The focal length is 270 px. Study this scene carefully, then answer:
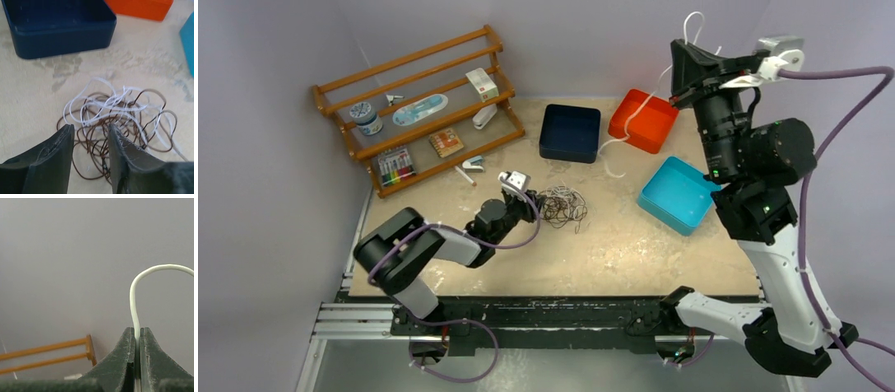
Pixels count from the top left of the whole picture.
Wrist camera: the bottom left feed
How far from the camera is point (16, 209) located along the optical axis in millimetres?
780

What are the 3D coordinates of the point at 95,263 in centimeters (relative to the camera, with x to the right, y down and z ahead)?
(-0.2, -8.4, 72.6)

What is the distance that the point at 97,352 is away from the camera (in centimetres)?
84.2

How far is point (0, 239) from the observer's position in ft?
2.790

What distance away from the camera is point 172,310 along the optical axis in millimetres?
668

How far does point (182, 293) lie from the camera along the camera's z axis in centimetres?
63.9

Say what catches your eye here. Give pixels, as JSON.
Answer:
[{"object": "white cable", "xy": [170, 267]}]

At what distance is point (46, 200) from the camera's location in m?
0.724

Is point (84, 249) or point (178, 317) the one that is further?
point (84, 249)

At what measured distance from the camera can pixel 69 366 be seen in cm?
87.4

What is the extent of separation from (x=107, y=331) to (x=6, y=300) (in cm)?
37.1

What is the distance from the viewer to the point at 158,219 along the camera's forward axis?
60.5 centimetres

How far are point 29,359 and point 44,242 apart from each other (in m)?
0.330

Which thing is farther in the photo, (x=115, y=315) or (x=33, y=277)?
(x=33, y=277)

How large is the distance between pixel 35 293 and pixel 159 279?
405mm

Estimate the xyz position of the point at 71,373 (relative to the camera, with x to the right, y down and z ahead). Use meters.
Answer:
(-0.079, 0.255, 0.879)

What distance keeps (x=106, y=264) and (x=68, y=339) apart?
0.977 ft

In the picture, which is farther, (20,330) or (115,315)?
(20,330)
